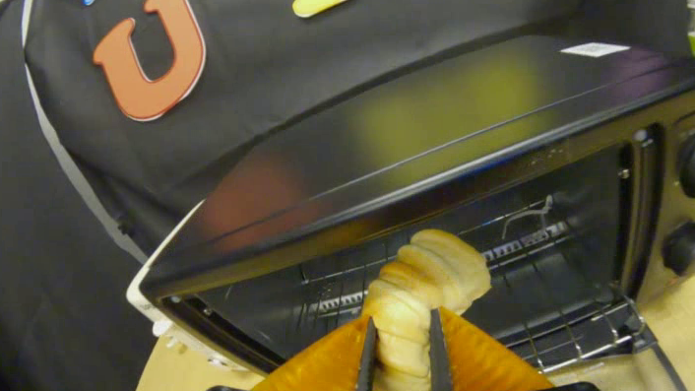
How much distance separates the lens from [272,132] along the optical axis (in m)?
0.521

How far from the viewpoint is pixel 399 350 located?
0.118 meters

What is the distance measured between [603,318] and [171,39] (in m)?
0.746

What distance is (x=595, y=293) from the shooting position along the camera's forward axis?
0.486ft

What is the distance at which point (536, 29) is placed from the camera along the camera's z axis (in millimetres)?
383

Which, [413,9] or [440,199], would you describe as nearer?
[440,199]

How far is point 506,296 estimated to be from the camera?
19.1 cm

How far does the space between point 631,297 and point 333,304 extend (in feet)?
0.747

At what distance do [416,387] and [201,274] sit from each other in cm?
10.7

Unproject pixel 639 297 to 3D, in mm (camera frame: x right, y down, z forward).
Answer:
(178, 78, 123)

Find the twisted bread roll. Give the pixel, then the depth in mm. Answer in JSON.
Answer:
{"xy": [417, 293], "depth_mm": 139}

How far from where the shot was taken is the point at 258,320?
196 millimetres

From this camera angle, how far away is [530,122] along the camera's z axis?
87mm

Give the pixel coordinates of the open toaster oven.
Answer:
(456, 126)

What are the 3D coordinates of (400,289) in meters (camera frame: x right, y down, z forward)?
(0.024, 0.051, 0.143)

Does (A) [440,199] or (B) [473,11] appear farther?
(B) [473,11]

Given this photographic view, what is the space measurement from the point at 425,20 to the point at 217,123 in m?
0.407

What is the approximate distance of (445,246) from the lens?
0.156m

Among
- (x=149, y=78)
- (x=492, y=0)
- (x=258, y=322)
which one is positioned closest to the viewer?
(x=258, y=322)
